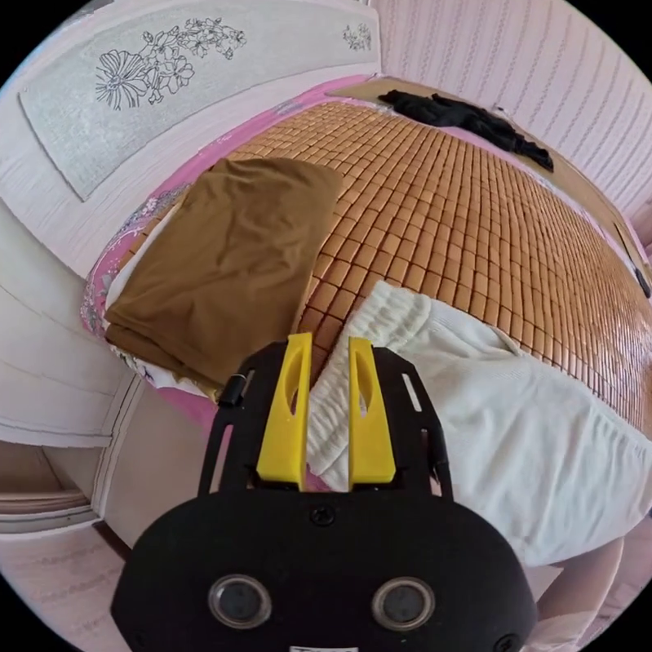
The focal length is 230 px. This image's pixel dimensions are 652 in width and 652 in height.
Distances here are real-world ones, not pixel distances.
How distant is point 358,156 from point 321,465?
59.0 centimetres

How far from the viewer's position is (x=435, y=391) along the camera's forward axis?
226mm

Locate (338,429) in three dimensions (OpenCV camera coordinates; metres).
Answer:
(0.011, 0.098, 0.203)

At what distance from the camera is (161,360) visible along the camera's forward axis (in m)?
0.23

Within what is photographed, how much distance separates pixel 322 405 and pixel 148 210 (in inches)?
21.55

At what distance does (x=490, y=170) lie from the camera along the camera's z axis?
479mm

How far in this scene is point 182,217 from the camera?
11.18 inches

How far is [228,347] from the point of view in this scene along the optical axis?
0.23 meters

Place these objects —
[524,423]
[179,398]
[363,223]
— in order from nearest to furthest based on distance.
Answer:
1. [524,423]
2. [179,398]
3. [363,223]

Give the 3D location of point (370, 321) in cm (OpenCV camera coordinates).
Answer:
(5.0, -0.5, 25.5)

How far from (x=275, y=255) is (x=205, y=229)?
0.11 m

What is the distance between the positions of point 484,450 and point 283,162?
470mm

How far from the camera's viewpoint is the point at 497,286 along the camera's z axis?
310mm

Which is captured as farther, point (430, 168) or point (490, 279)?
point (430, 168)

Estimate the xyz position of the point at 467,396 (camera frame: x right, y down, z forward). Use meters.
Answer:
(0.157, 0.078, 0.218)

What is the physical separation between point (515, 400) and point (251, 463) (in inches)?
11.94

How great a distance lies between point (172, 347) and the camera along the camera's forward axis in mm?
220

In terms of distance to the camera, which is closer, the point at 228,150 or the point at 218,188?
the point at 218,188

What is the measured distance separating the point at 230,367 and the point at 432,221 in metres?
0.40

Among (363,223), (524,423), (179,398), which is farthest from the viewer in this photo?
(363,223)

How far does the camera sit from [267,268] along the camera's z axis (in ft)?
0.87

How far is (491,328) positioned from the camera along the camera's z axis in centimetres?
25.2

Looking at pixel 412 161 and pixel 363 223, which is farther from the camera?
pixel 412 161
